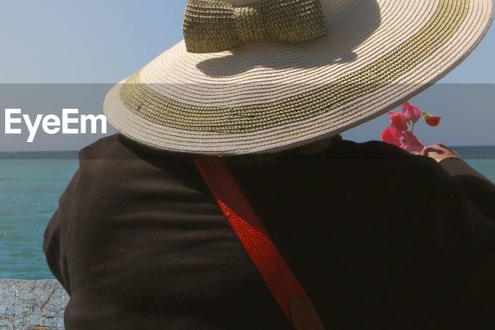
how long the woven bow on hat located at [254, 21] is?
Answer:
I'd guess 0.15 metres.
